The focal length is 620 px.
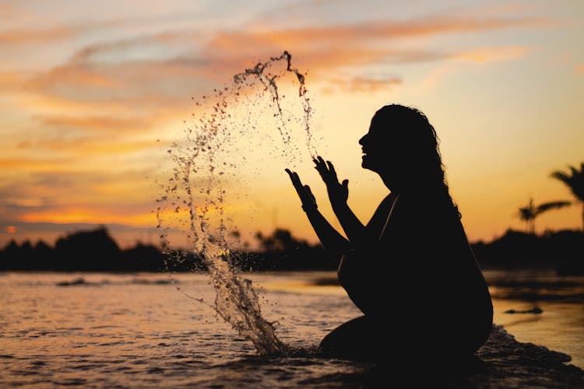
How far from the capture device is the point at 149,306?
13.0m

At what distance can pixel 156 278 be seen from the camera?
40.3 meters

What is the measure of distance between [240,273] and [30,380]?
8.25 feet

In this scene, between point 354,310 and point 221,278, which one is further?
point 354,310

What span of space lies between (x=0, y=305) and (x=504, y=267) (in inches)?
2057

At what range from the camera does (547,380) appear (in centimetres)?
406

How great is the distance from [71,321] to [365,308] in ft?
22.0

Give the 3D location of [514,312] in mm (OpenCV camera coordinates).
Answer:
(3706, 1967, 10414)

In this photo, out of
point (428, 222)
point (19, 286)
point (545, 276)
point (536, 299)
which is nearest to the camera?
point (428, 222)

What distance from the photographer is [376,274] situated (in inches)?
155

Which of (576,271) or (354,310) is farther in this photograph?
(576,271)

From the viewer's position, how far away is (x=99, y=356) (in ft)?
18.4

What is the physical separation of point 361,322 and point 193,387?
1548 millimetres

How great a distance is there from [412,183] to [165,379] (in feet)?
7.05

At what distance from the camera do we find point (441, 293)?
13.2ft

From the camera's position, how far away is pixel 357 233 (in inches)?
164

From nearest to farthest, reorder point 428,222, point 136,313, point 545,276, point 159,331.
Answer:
point 428,222
point 159,331
point 136,313
point 545,276

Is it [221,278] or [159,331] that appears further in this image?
[159,331]

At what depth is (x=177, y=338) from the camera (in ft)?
23.1

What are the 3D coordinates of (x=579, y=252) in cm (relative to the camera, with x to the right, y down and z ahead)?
(1615, 326, 3506)

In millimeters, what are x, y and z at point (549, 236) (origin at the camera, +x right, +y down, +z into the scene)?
(27577, 4548, 66938)

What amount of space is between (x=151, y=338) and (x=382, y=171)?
4.03 meters

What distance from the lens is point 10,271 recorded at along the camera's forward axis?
62.1 m
